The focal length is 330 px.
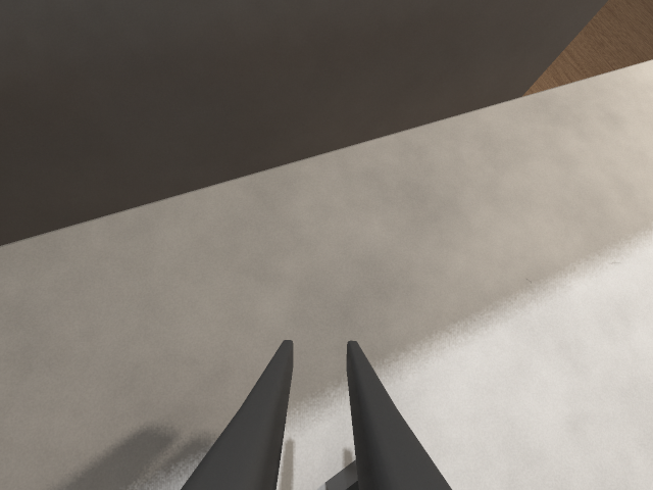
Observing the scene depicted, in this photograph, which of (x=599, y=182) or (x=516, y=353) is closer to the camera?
(x=516, y=353)

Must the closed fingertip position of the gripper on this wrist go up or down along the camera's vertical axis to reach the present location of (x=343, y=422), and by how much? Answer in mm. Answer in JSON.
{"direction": "down", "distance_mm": 34}

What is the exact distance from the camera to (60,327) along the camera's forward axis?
13.3 cm

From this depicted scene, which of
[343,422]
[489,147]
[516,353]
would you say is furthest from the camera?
[489,147]

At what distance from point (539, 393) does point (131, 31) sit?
26.3cm

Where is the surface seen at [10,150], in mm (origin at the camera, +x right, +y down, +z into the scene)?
(-186, -55, 194)

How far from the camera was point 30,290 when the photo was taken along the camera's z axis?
0.136 metres

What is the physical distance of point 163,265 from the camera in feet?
0.486

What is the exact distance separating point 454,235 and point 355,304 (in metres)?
0.068

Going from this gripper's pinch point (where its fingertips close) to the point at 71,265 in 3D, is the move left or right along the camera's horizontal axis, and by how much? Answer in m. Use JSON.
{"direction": "left", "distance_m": 0.107}

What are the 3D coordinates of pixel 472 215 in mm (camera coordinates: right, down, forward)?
(81, -16, 183)

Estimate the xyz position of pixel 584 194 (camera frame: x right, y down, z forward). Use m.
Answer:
(0.157, -0.031, 0.201)

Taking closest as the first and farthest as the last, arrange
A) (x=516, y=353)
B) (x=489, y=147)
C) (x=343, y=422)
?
(x=343, y=422) < (x=516, y=353) < (x=489, y=147)

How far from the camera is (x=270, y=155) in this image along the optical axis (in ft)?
1.006

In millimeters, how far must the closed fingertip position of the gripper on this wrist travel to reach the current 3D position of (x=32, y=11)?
188

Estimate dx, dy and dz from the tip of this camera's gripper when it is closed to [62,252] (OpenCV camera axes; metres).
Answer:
(-0.112, -0.036, 0.026)

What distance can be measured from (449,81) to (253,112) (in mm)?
197

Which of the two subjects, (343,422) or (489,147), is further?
(489,147)

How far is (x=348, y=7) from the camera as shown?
0.666 feet

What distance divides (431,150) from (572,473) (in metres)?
0.169

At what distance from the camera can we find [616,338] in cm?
16.9

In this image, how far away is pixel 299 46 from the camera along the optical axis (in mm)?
213

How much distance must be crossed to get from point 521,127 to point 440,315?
0.467ft

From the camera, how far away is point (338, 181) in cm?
17.8

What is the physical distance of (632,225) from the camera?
19.8 centimetres

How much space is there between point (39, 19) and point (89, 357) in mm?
148
